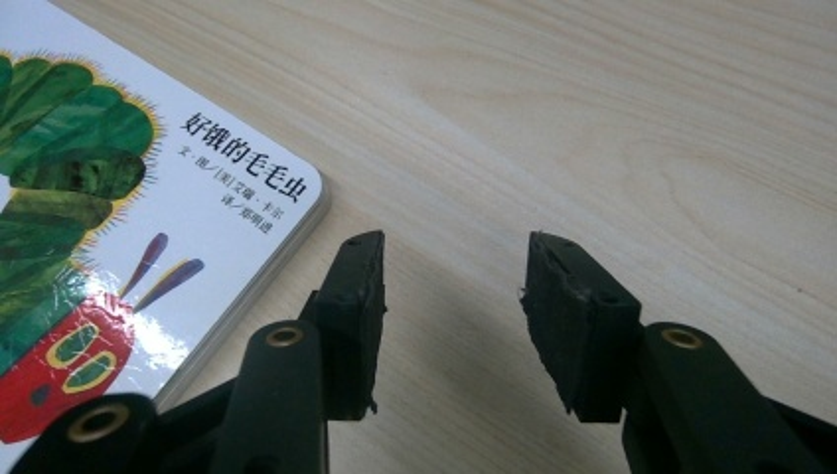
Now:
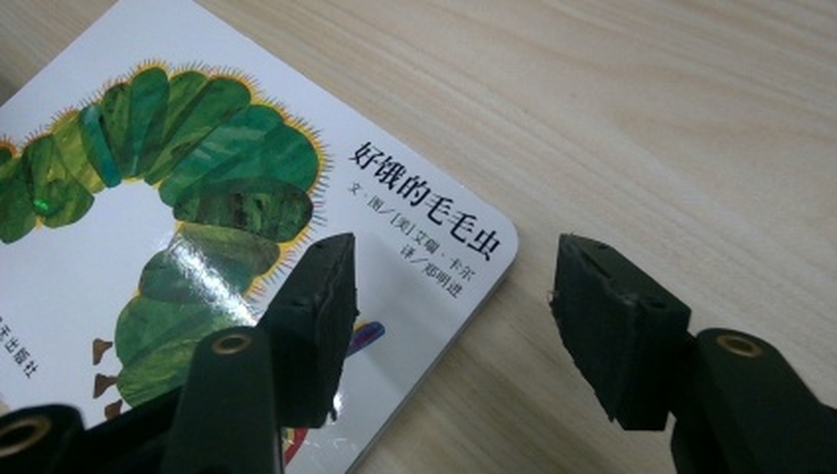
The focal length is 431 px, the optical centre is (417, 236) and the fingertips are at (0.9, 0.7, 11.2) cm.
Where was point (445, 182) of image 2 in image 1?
[262, 142]
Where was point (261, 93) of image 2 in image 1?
[103, 76]
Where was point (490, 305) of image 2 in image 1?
[306, 243]
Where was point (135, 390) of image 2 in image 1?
out of view
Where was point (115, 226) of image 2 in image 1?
out of view
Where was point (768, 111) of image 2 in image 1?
[533, 79]
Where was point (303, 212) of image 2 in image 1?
[136, 173]
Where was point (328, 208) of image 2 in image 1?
[159, 168]
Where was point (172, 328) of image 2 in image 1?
[2, 282]
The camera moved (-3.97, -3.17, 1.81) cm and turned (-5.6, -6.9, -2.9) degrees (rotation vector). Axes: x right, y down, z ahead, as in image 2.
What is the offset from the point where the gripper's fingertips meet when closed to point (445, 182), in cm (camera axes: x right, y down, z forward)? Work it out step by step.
Same point in image 1: (262, 142)
Lens distortion: small
Corrected for the turn = (262, 142) rotated by (5.6, 6.9, 2.9) degrees = (321, 94)
Disparity in x = 321 − 445 = -124 px
Pixels from centre = 321 − 417 = -96 px
Depth = (focal length × move right − pixels from centre × move ahead) / disparity = (431 × (-3.97) − (-96) × 1.81) / (-124) = (-1711.07 − (-173.76)) / (-124) = -1537.31 / (-124) = 12.4 cm
Right of the camera = (x − centre x) × depth / focal length = (445 − 417) × 12.4 / 431 = 0.8 cm
Down from the camera = (y − centre y) × depth / focal length = (182 − 236) × 12.4 / 431 = -1.6 cm
From the fingertips = (right, down, depth) − fingertips = (0.8, -1.6, 12.4) − (0.9, 0.7, 11.2) = (-0.1, -2.3, 1.2) cm
Is that point where the fingertips would close? no
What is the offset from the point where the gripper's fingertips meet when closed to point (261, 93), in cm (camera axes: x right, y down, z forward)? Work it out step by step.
Same point in image 1: (103, 76)
Lens distortion: small
Corrected for the turn = (103, 76) rotated by (5.6, 6.9, 2.9) degrees = (174, 26)
Disparity in x = 174 − 261 = -87 px
Pixels from centre = 174 − 417 = -243 px
Depth = (focal length × move right − pixels from centre × move ahead) / disparity = (431 × (-3.97) − (-243) × 1.81) / (-87) = (-1711.07 − (-439.83)) / (-87) = -1271.24 / (-87) = 14.6 cm
Right of the camera = (x − centre x) × depth / focal length = (261 − 417) × 14.6 / 431 = -5.3 cm
Down from the camera = (y − centre y) × depth / focal length = (93 − 236) × 14.6 / 431 = -4.8 cm
From the fingertips = (right, down, depth) − fingertips = (-5.3, -4.8, 14.6) − (0.9, 0.7, 11.2) = (-6.2, -5.5, 3.4) cm
Is that point where the fingertips would close? no
